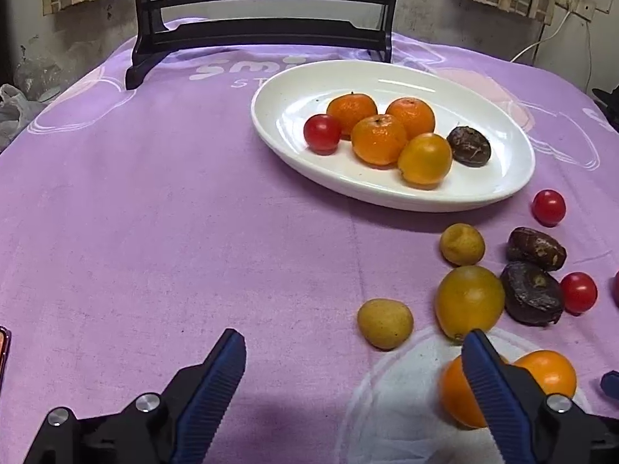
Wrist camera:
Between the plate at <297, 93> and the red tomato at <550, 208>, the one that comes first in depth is the red tomato.
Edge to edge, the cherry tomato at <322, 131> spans 0.03m.
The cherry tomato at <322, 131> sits 0.25m from the camera.
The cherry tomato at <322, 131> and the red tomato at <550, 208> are 0.20m apart.
